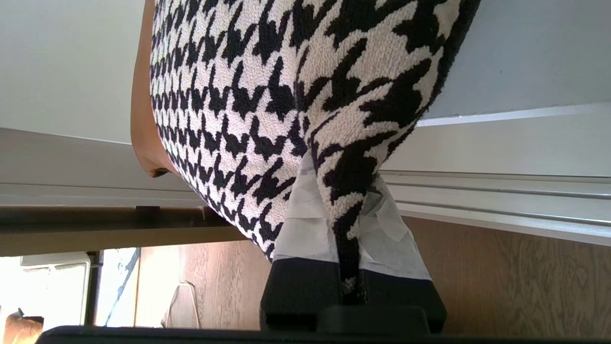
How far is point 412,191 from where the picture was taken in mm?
741

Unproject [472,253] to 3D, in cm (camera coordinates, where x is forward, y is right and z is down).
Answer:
(70.1, 37.9, 18.7)

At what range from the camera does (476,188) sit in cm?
63.6

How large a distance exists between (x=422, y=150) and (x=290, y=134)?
0.65m

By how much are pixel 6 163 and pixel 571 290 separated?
101.2cm

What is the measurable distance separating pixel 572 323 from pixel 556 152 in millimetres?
317

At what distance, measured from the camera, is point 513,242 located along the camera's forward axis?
0.65 metres

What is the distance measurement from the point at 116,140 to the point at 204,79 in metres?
0.48

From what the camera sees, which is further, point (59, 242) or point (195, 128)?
point (59, 242)

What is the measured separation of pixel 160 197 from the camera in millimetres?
670

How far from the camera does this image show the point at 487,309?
66.3 centimetres

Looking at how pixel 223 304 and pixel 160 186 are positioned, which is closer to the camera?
pixel 160 186

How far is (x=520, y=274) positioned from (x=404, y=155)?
0.35 meters

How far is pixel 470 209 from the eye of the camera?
0.64 meters

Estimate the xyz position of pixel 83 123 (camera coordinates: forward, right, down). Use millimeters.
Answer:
(548, -404, -90)

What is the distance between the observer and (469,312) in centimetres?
68.7

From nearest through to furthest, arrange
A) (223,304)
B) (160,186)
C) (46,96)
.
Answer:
(46,96), (160,186), (223,304)

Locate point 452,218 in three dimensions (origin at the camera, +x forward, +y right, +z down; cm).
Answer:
(67.2, 31.9, 10.0)

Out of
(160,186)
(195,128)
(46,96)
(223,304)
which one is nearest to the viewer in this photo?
(195,128)

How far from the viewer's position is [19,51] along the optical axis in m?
0.48

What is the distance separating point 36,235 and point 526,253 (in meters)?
1.01

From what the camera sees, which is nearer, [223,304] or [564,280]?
[564,280]

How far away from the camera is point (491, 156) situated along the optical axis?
0.62m
